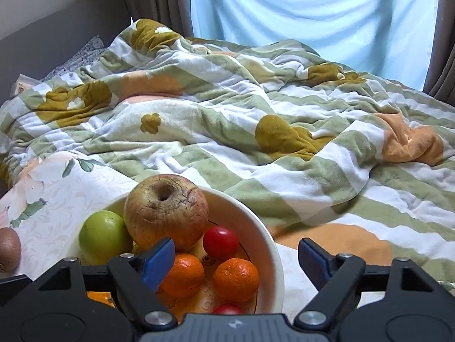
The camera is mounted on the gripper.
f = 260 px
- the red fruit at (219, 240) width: 3.0cm
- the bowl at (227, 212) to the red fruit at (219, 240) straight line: 3.5cm
